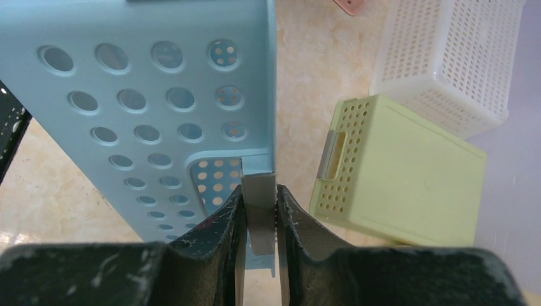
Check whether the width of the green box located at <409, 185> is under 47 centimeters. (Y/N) Y
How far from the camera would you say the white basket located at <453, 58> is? 437 millimeters
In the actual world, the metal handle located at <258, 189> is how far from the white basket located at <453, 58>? 470 millimeters
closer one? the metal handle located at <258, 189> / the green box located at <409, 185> the metal handle
